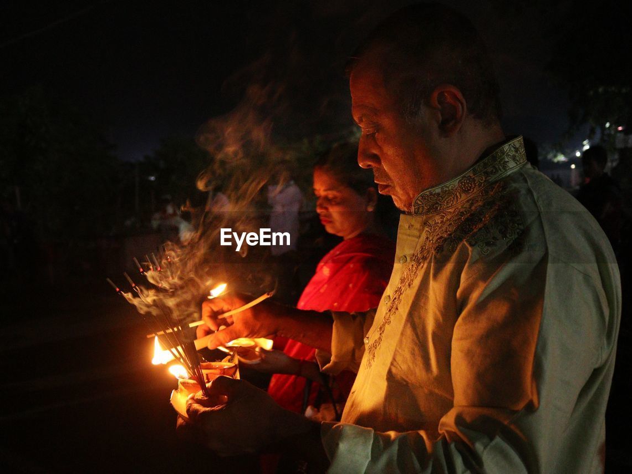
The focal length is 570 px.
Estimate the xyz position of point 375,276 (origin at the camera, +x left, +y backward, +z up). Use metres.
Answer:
(-0.30, -2.87, -0.20)

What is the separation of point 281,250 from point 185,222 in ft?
6.10

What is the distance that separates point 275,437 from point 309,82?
6.12 ft

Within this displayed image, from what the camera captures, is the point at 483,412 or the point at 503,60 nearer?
the point at 483,412

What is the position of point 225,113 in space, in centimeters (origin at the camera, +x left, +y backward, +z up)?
(49, -311, 67)

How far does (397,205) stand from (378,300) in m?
1.33

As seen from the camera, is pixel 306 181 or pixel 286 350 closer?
pixel 286 350

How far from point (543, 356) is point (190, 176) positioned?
32748mm

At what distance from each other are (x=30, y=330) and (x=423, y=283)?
8913 millimetres

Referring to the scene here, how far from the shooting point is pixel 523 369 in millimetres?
969

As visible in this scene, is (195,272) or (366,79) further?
(195,272)

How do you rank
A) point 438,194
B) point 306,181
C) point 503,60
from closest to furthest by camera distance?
1. point 438,194
2. point 503,60
3. point 306,181

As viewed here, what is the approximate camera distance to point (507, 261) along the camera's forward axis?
104cm

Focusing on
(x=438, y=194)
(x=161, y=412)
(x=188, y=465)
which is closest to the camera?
(x=438, y=194)

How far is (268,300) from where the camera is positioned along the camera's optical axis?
2.42m

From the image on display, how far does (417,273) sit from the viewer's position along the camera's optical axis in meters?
1.27

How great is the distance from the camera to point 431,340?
1.15 meters

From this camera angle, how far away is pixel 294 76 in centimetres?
272

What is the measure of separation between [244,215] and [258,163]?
52cm

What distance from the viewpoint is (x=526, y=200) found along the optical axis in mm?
1130

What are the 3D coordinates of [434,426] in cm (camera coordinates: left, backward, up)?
(-24, -118, -39)

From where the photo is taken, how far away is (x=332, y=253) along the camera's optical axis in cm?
327

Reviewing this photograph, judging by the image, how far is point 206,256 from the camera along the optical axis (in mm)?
3224
